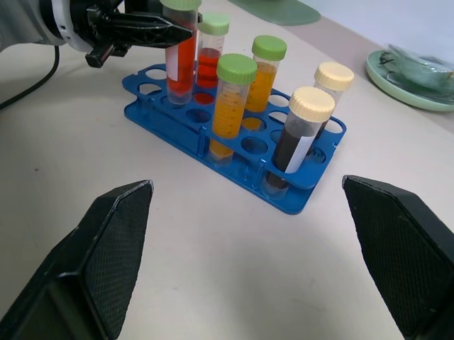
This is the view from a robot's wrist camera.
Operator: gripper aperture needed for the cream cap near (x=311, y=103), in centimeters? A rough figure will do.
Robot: 3 cm
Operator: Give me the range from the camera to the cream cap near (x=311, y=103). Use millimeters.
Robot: 215 mm
